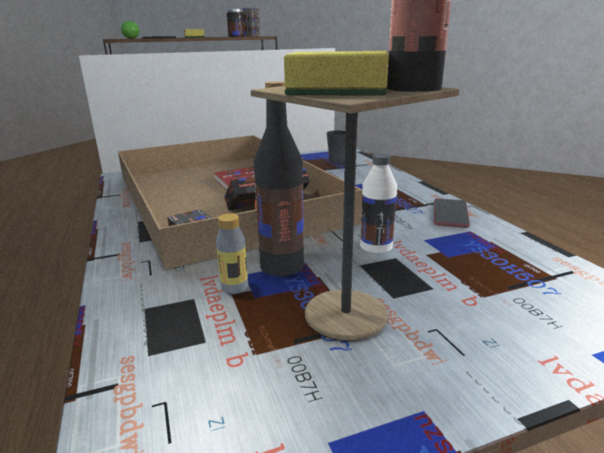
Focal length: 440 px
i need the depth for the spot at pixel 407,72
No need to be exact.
roughly 461 millimeters
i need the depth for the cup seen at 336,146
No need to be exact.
roughly 1314 millimeters
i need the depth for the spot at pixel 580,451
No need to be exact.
roughly 1150 millimeters
